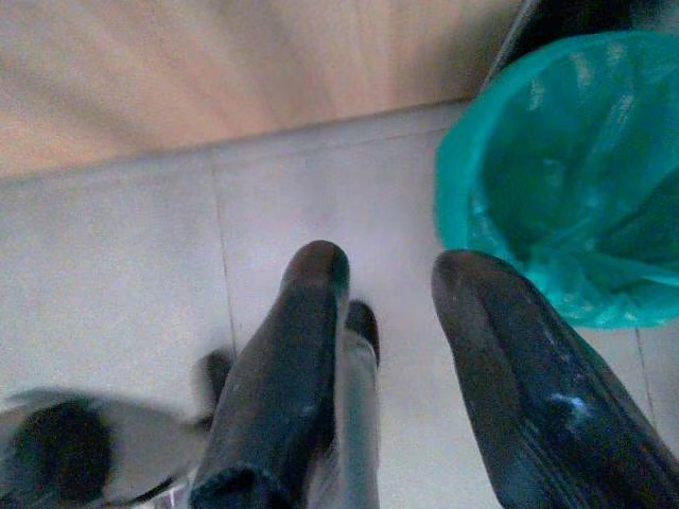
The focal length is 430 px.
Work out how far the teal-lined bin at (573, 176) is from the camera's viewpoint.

46.0cm.

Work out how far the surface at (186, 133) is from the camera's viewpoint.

61.4cm.

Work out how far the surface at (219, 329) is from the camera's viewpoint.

65.5cm.

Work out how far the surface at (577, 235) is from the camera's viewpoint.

46.6cm.

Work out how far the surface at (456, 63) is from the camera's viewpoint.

47.4cm.

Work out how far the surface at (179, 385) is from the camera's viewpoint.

65.7cm.

